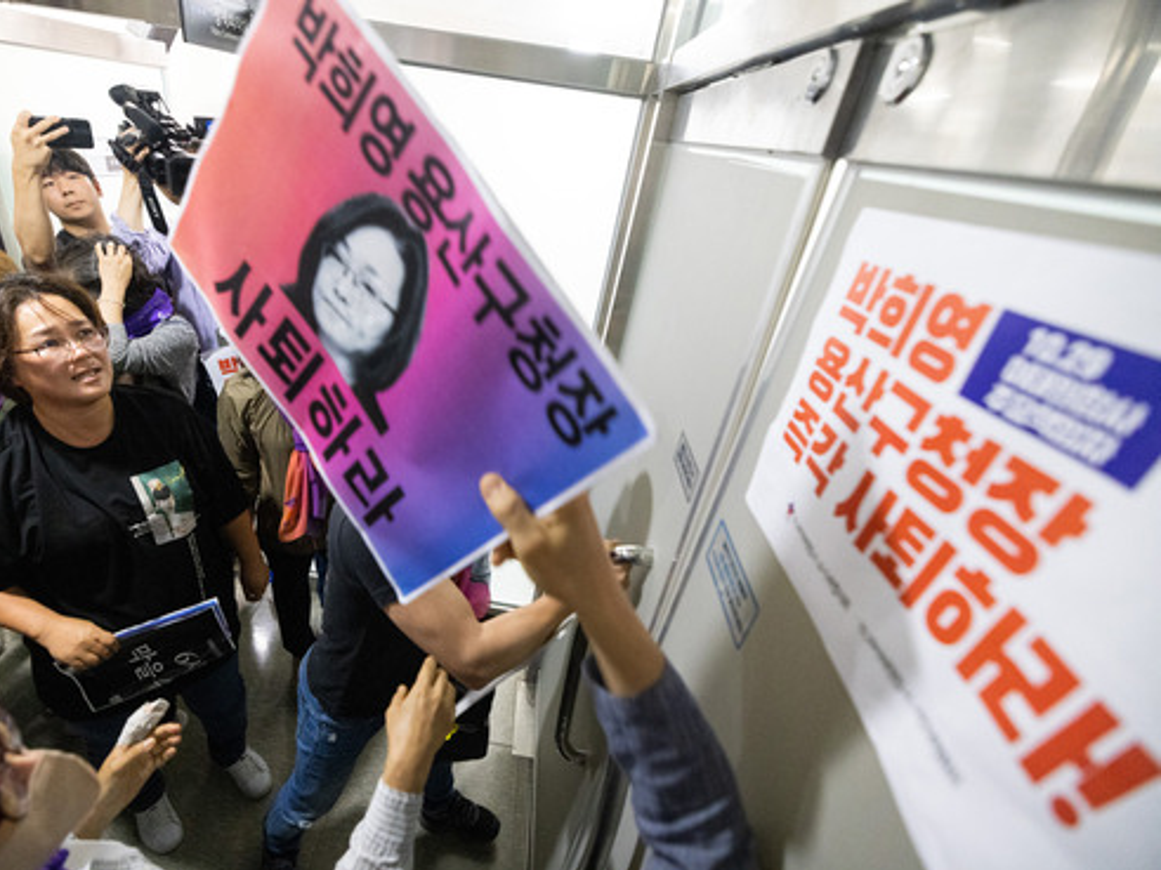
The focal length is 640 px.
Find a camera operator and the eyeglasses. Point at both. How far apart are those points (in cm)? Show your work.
Camera operator: pixel (88, 218), depth ≈ 150.8 cm
Eyeglasses: pixel (1, 774), depth ≈ 55.9 cm
Offset in the image plane ≈ 97.4 cm
Depth offset = 150.8 - 55.9 = 94.9 cm
Distance = √(offset in the image plane² + depth offset²) = √(97.4² + 94.9²) = 136.0 cm
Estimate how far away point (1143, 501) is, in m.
0.344
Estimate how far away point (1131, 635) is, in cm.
34.4
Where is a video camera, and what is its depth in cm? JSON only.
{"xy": [159, 145], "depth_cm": 132.4}
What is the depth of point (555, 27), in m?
1.065
